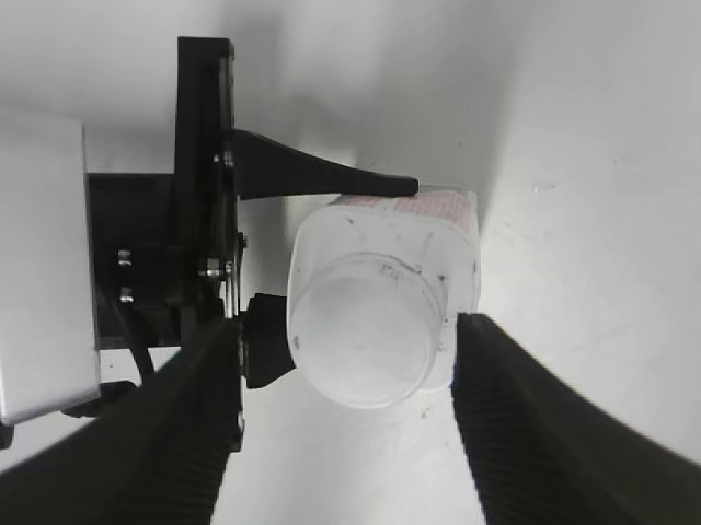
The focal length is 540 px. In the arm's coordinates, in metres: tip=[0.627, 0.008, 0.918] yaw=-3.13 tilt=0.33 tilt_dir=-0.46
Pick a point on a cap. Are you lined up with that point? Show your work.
Cap: pixel (364, 331)
Where the gripper would land: (369, 319)
Error right in the image ≈ -0.001 m
Error up in the image ≈ -0.004 m
Image right, in the arm's axes = (cos(yaw), sin(yaw)) = (cos(-3.13), sin(-3.13)) = (-1.000, -0.012)
Image up, in the arm's axes = (-sin(yaw), cos(yaw)) = (0.012, -1.000)
Move = error right × image right + error up × image up = -0.001 × (-1.000, -0.012) + (-0.004) × (0.012, -1.000) = (0.001, 0.004) m
New position = tip + move = (0.627, 0.008) + (0.001, 0.004) = (0.628, 0.012) m
Length of the move = √(0.001² + 0.004²) = 0.004 m
Lined up (within 0.02 m)? 0.004 < 0.02, so yes
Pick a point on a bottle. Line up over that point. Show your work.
Bottle: pixel (423, 223)
Where the gripper would land: (369, 319)
Error right in the image ≈ 0.009 m
Error up in the image ≈ 0.018 m
Image right, in the arm's axes = (cos(yaw), sin(yaw)) = (cos(-3.13), sin(-3.13)) = (-1.000, -0.012)
Image up, in the arm's axes = (-sin(yaw), cos(yaw)) = (0.012, -1.000)
Move = error right × image right + error up × image up = 0.009 × (-1.000, -0.012) + 0.018 × (0.012, -1.000) = (-0.009, -0.018) m
New position = tip + move = (0.627, 0.008) + (-0.009, -0.018) = (0.618, -0.010) m
Length of the move = √((-0.009)² + (-0.018)²) = 0.02012 m
Lined up before moving (within 0.02 m)? 0.02012 ≥ 0.02, so no
